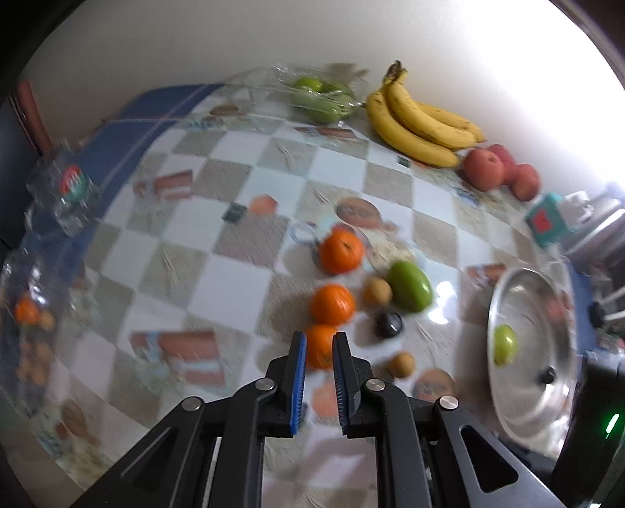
the point at (x=235, y=331) distance to camera = 192 mm
the point at (x=463, y=306)/the point at (x=355, y=152) closer to camera = The point at (x=463, y=306)
the point at (x=483, y=267) camera distance = 252 mm
the point at (x=183, y=397) observed depth = 162 mm
the point at (x=193, y=120) or the point at (x=458, y=376) nearer camera = The point at (x=458, y=376)
